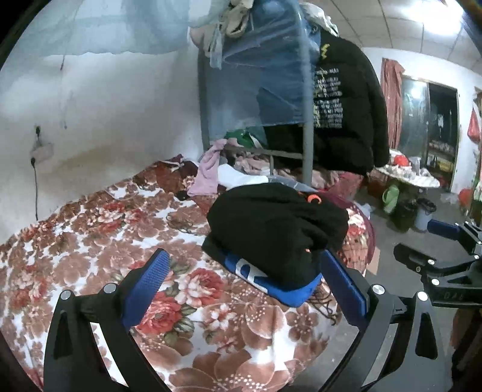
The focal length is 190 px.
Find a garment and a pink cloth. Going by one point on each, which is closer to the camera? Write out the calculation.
Garment: pixel (267, 225), depth ≈ 37.7 cm
Pink cloth: pixel (205, 184), depth ≈ 103.2 cm
Depths: 37.7 < 103.2
Closer: garment
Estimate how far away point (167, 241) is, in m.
0.623
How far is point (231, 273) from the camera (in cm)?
46.8
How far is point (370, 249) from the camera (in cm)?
52.8
